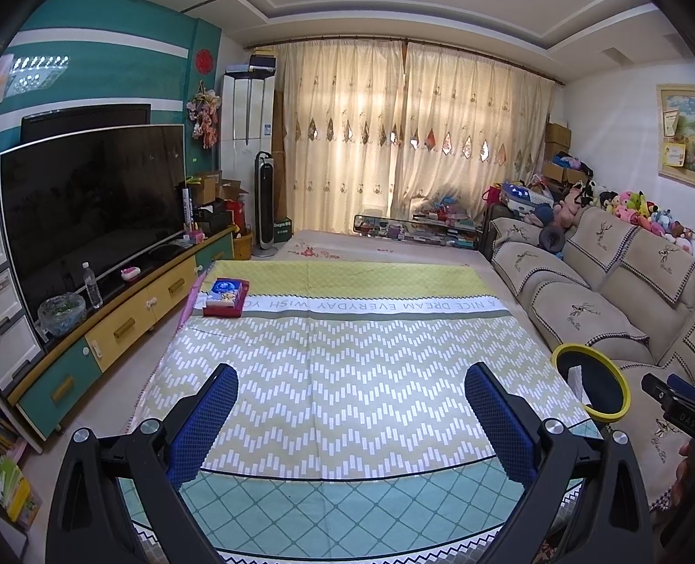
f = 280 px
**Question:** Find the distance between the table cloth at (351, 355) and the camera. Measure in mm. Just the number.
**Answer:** 366

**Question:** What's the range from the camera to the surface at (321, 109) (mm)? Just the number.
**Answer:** 2507

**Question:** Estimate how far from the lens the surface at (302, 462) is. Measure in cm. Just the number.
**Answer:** 22.4

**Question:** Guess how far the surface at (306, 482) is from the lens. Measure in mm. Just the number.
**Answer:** 206

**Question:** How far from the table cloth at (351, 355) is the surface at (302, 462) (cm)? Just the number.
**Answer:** 16.6

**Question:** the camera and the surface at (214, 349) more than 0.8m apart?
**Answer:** No.

